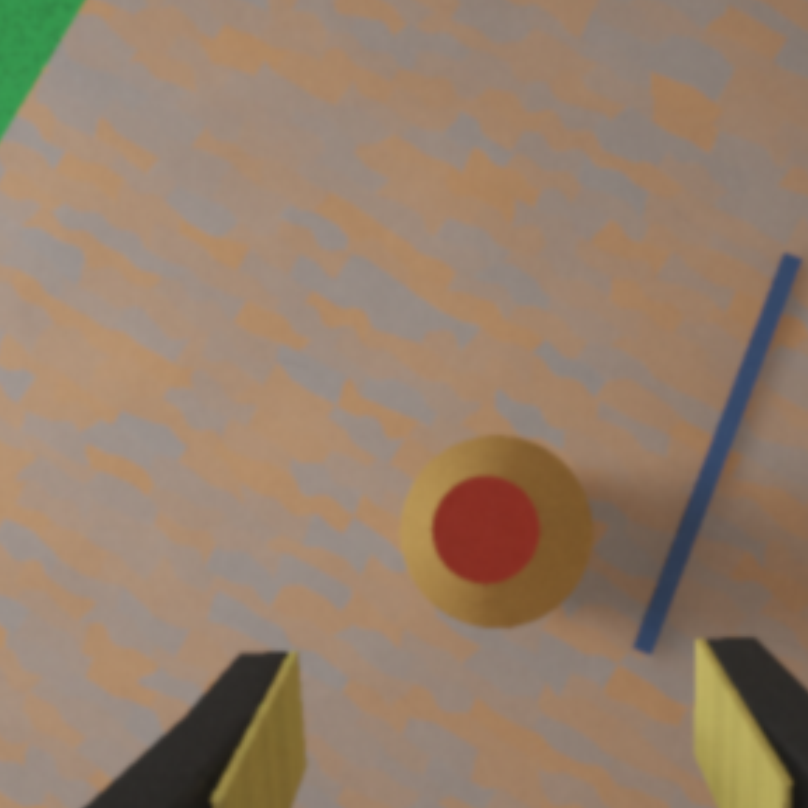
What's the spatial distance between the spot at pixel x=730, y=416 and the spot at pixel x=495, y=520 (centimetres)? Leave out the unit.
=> 22.4
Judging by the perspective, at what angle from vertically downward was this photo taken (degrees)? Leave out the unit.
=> 12
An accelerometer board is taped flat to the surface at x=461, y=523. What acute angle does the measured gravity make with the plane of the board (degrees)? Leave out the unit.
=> 90
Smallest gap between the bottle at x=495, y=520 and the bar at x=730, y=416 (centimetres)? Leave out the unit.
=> 4.1
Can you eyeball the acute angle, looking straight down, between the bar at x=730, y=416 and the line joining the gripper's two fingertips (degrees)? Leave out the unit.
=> 67
